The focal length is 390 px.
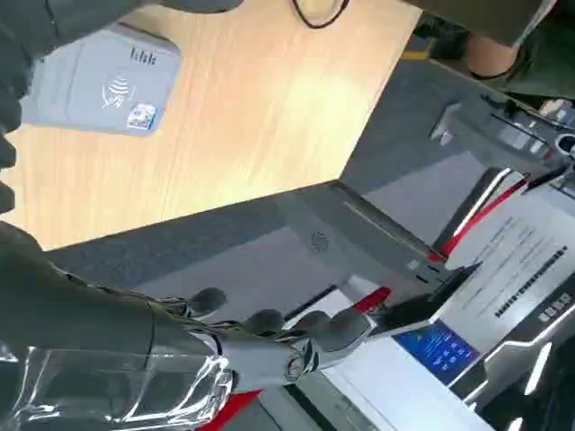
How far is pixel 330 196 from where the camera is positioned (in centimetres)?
173.9

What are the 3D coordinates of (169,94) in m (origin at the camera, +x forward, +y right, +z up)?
(0.339, -0.104, 0.107)

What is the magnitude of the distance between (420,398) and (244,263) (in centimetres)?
204.5

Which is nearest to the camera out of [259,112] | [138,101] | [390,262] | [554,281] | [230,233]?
[138,101]

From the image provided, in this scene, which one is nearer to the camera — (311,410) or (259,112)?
(259,112)

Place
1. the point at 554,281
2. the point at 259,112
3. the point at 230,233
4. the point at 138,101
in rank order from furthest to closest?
the point at 554,281
the point at 230,233
the point at 259,112
the point at 138,101

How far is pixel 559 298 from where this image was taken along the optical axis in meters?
5.891

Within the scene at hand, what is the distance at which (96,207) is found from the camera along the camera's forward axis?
0.391 meters

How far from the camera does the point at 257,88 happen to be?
45.7cm

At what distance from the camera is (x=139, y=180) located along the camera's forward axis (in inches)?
16.21

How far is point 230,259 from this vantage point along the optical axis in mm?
2315

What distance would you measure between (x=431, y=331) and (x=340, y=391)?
4995 millimetres

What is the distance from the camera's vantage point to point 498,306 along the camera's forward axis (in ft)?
21.677

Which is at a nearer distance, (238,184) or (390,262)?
(238,184)

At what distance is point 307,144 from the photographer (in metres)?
0.612

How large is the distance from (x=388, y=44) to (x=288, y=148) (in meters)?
0.232

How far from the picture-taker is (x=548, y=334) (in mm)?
6143

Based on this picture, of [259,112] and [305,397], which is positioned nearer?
[259,112]

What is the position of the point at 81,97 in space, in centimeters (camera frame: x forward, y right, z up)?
(28.8, -15.6, 9.0)

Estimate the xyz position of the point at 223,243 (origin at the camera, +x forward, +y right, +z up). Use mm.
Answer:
(2158, -360, -158)

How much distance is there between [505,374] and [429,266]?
668.1 cm

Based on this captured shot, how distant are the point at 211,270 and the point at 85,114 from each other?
2021mm

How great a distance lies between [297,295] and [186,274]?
65.28 inches
